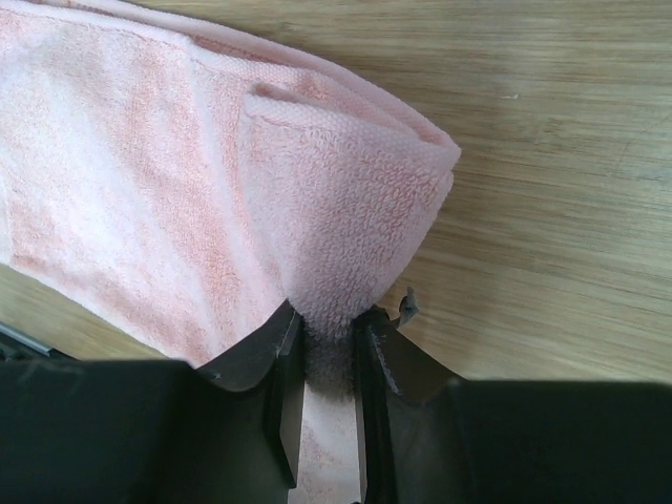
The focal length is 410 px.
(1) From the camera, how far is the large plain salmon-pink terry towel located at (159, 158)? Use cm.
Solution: 20.4 cm
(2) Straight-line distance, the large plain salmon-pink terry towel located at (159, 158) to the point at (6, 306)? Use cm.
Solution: 34.7 cm
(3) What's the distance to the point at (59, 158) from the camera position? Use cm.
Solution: 24.5 cm
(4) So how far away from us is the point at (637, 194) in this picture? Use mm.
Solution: 132 mm
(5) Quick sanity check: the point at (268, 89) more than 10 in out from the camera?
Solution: no
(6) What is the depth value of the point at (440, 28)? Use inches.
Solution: 5.4 in
